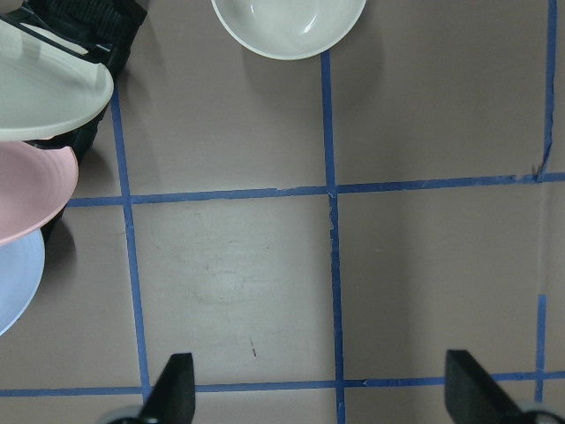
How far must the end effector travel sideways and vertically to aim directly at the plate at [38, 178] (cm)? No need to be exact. 28 centimeters left, then 6 centimeters up
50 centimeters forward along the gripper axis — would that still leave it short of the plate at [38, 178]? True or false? false
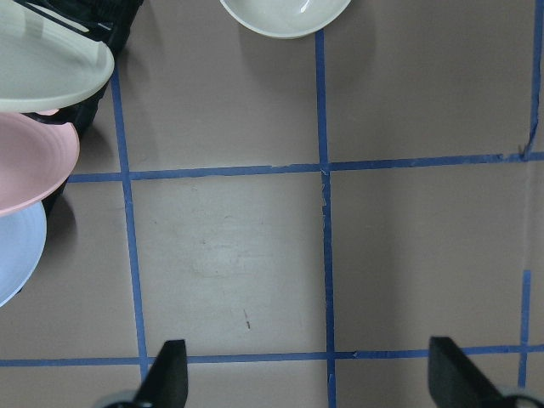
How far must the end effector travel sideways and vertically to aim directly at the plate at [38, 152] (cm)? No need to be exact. 27 centimeters left, then 8 centimeters up
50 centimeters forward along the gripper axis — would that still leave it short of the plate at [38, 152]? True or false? false
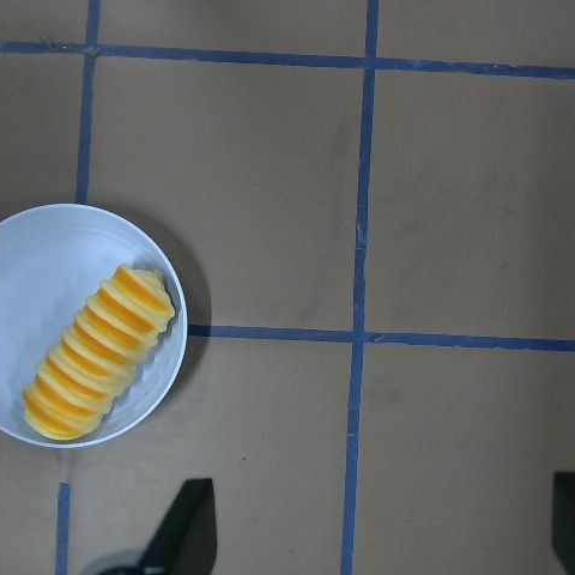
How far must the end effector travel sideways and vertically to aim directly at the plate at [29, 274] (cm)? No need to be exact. 28 centimeters left, then 3 centimeters up
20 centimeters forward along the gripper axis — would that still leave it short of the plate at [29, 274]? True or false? true
